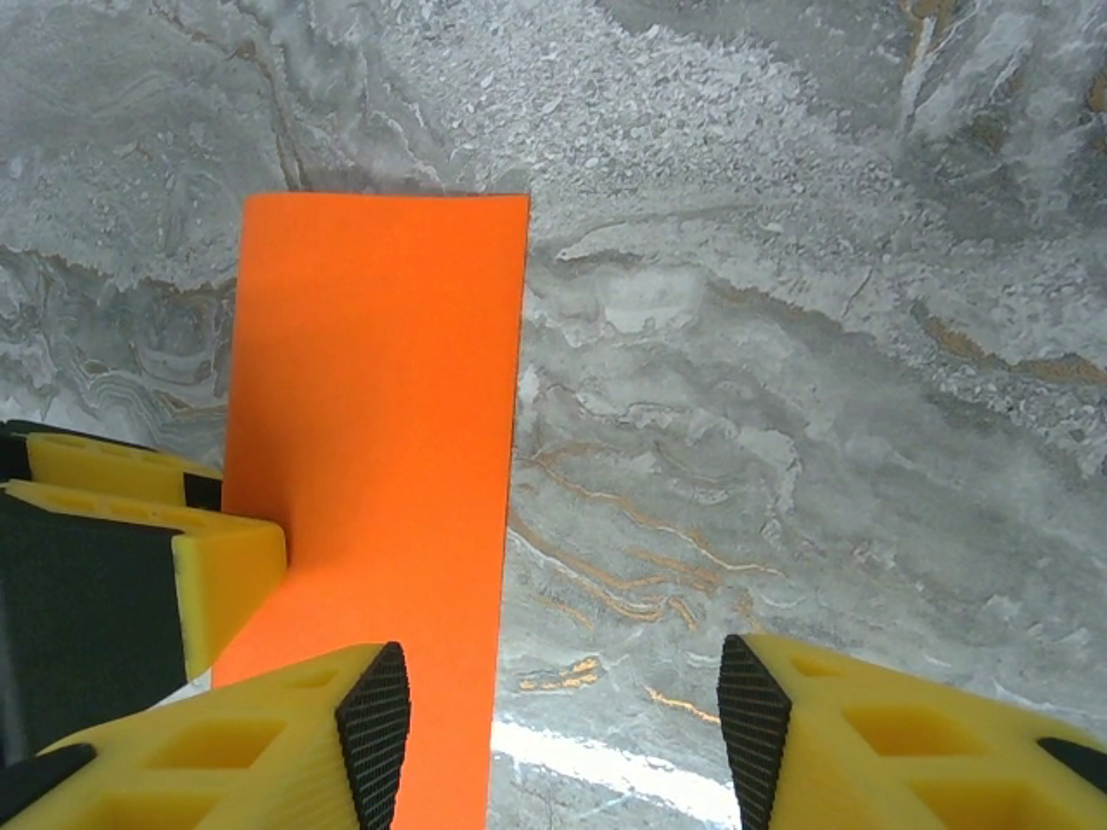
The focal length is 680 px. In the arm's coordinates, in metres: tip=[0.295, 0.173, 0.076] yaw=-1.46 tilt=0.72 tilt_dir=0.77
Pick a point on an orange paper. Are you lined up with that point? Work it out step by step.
Orange paper: pixel (377, 310)
Going straight down, the gripper lands at: (697, 600)
Gap right in the image ≈ -0.082 m
Gap up in the image ≈ 0.075 m
Image right, in the arm's axes = (cos(yaw), sin(yaw)) = (cos(-1.46), sin(-1.46)) = (0.111, -0.994)
Image up, in the arm's axes = (-sin(yaw), cos(yaw)) = (0.994, 0.111)
Move = gap right × image right + gap up × image up = -0.082 × (0.111, -0.994) + 0.075 × (0.994, 0.111) = (0.065, 0.090) m
New position = tip + move = (0.295, 0.173) + (0.065, 0.090) = (0.360, 0.263) m
Length of the move = √(0.065² + 0.090²) = 0.111 m
Lined up (within 0.02 m)? 0.111 ≥ 0.02, so no
